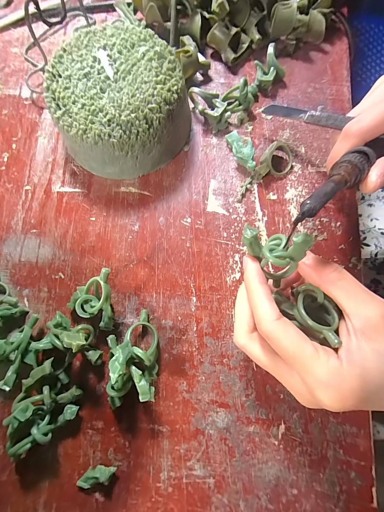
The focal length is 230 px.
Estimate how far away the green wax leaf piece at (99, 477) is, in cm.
14.9
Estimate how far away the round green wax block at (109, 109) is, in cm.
18.4
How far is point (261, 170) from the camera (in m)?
0.184
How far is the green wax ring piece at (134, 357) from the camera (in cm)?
15.4
